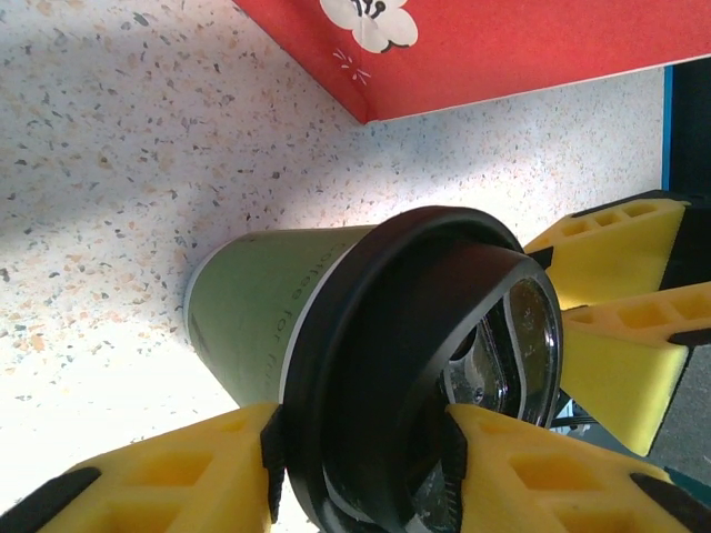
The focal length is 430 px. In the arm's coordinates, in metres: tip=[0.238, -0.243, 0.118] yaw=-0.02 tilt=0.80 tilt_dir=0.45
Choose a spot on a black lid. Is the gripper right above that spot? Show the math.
Black lid: at (400, 355)
Spot straight below the gripper: (361, 424)
Error right in the image ≈ -0.001 m
Error up in the image ≈ 0.020 m
Image right, in the arm's axes = (cos(yaw), sin(yaw)) = (cos(-0.02), sin(-0.02)) = (1.000, -0.020)
Image up, in the arm's axes = (-sin(yaw), cos(yaw)) = (0.020, 1.000)
Move = error right × image right + error up × image up = -0.001 × (1.000, -0.020) + 0.020 × (0.020, 1.000) = (-0.001, 0.020) m
Target = tip + move = (0.238, -0.243) + (-0.001, 0.020) = (0.237, -0.223) m
Distance to move = √((-0.001)² + 0.020²) = 0.02002 m
Lined up (within 0.02 m)? 0.02002 ≥ 0.02, so no
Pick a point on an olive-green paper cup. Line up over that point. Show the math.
Olive-green paper cup: at (256, 311)
Spot straight below the gripper: (361, 424)
Error right in the image ≈ -0.003 m
Error up in the image ≈ 0.019 m
Image right, in the arm's axes = (cos(yaw), sin(yaw)) = (cos(-0.02), sin(-0.02)) = (1.000, -0.020)
Image up, in the arm's axes = (-sin(yaw), cos(yaw)) = (0.020, 1.000)
Move = error right × image right + error up × image up = -0.003 × (1.000, -0.020) + 0.019 × (0.020, 1.000) = (-0.003, 0.019) m
Target = tip + move = (0.238, -0.243) + (-0.003, 0.019) = (0.235, -0.224) m
Distance to move = √((-0.003)² + 0.019²) = 0.019 m
Already lined up (within 0.02 m)? 0.019 < 0.02, so yes
